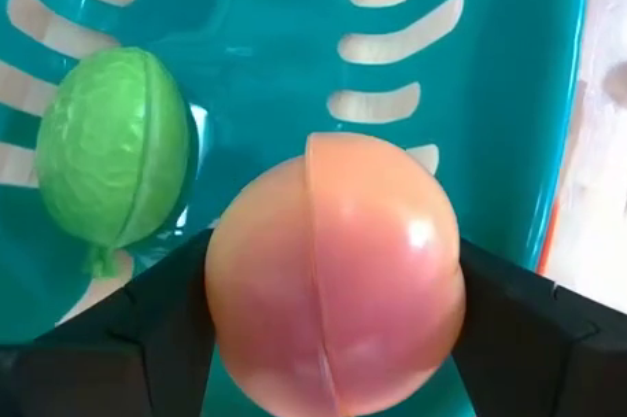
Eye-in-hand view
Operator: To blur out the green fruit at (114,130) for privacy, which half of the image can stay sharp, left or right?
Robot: Right
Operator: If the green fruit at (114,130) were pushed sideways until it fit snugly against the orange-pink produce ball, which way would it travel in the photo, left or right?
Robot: Right
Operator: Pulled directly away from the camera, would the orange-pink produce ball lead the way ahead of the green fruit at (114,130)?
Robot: No
